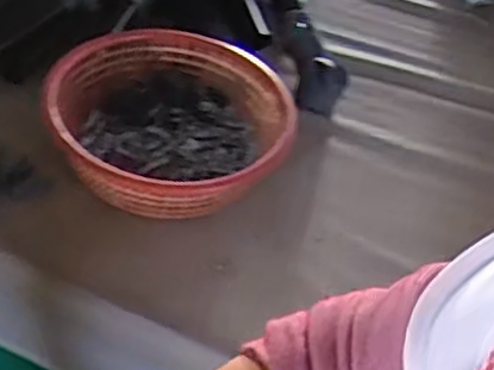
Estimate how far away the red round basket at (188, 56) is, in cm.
90.9
